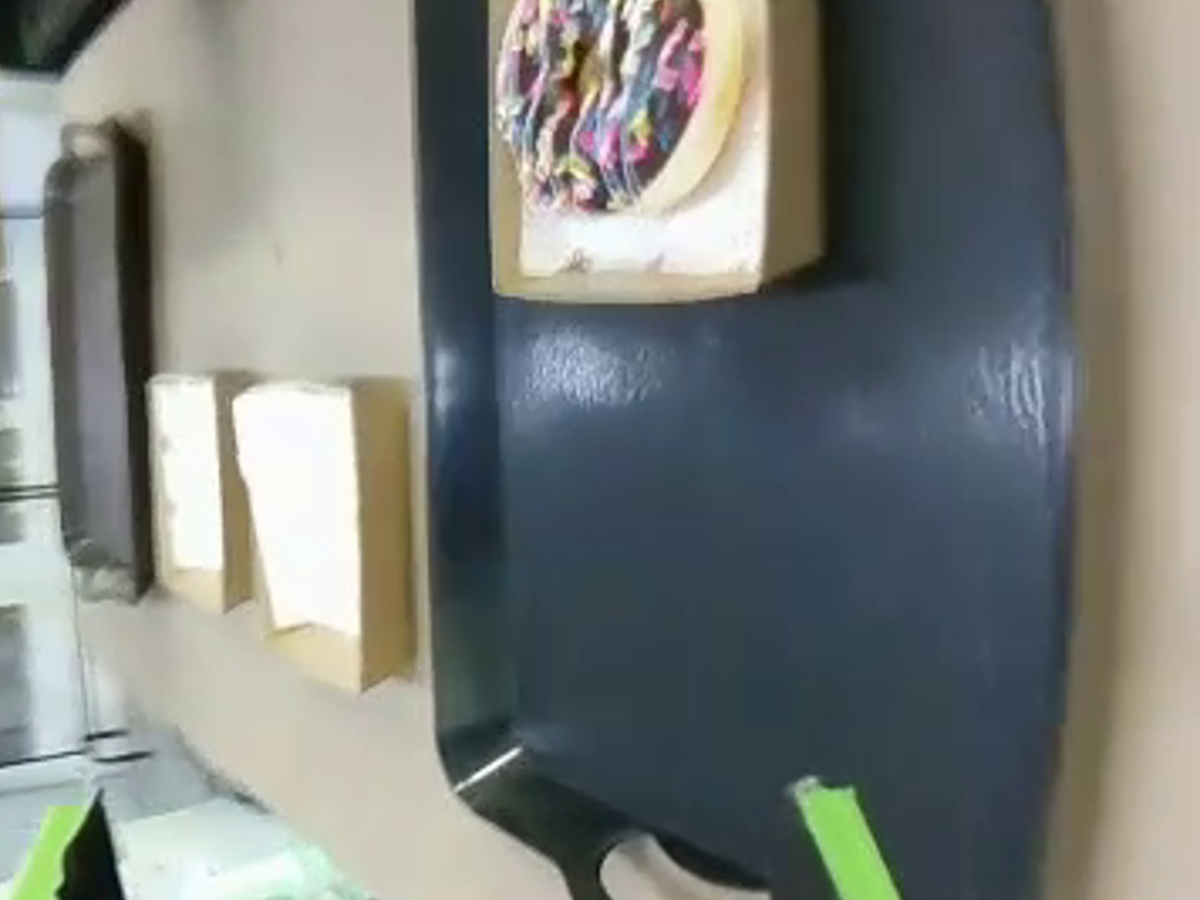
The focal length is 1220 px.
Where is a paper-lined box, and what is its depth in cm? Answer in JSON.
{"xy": [325, 446], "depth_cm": 60.5}
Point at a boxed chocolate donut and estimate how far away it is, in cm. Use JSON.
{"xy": [655, 52], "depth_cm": 32.6}
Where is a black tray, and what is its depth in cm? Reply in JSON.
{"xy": [750, 541], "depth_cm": 36.8}
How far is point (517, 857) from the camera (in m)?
0.514
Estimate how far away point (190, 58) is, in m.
0.805
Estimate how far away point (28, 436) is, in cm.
435.7
